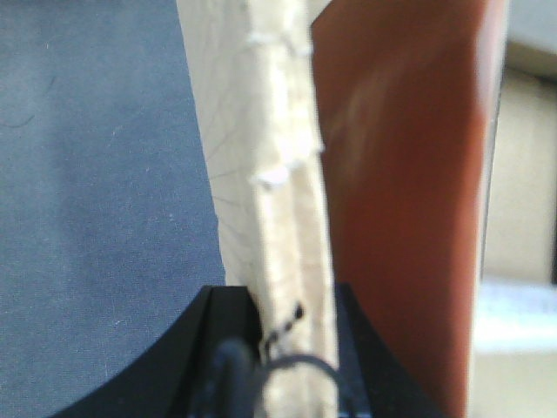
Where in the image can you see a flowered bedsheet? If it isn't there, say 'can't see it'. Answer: can't see it
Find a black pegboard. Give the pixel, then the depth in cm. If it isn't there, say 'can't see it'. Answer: can't see it
